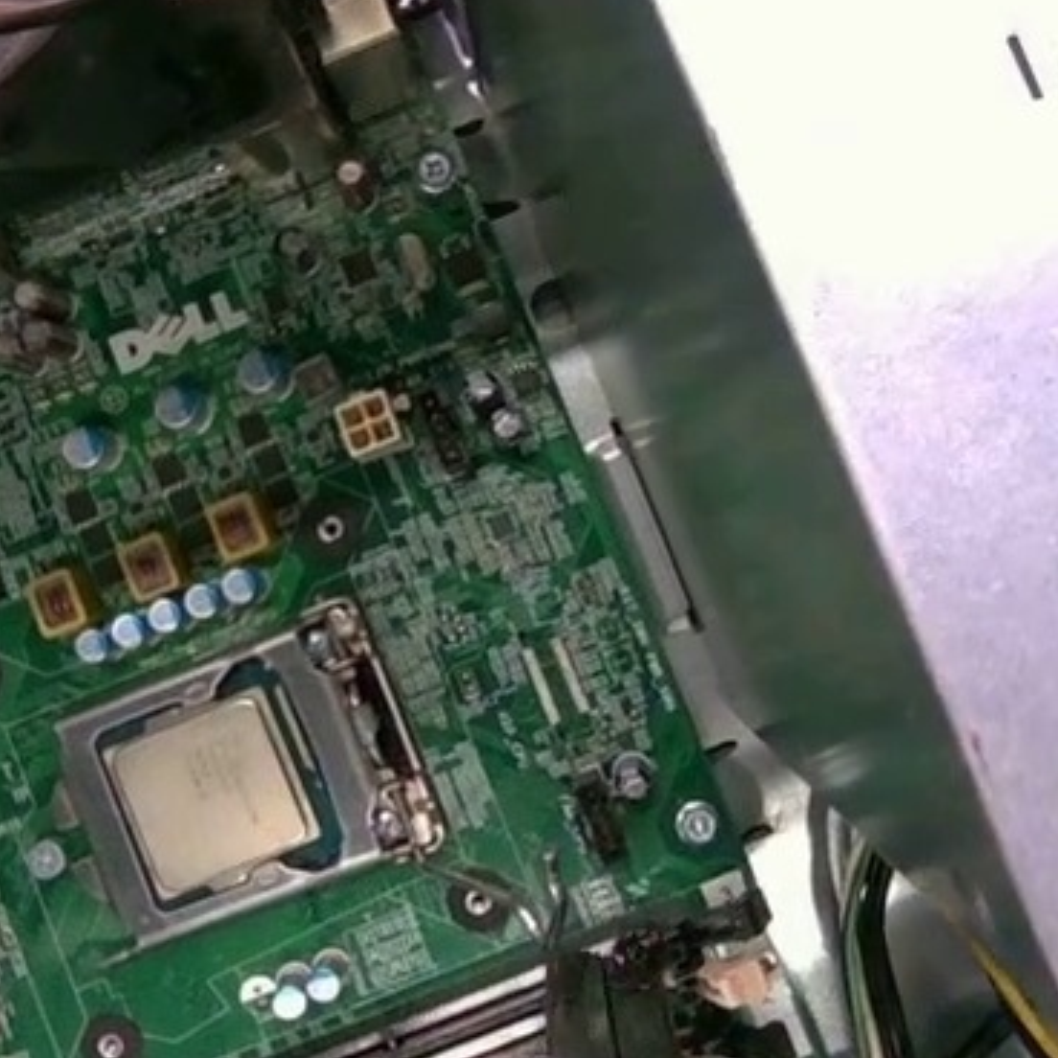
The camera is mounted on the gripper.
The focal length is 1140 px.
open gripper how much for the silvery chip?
3.2 cm

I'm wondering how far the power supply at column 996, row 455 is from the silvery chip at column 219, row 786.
17.1 cm

